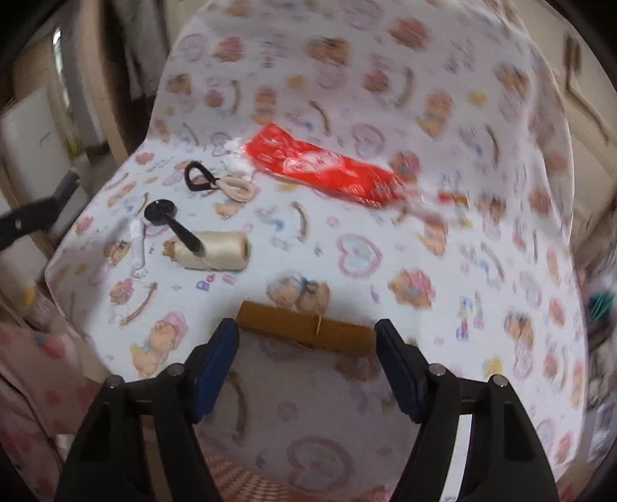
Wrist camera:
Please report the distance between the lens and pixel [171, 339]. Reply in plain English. It's roughly 4.6 inches from the lens.
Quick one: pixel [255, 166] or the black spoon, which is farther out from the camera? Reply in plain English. I think pixel [255, 166].
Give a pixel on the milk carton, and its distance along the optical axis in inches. I can't spot any milk carton.
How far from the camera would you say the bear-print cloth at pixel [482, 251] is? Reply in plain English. Estimated at 6.3 inches.
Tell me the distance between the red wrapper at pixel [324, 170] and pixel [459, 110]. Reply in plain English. It's about 5.5 inches.
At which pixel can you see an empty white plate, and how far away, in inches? The camera can't see the empty white plate from here.
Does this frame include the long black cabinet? Nope
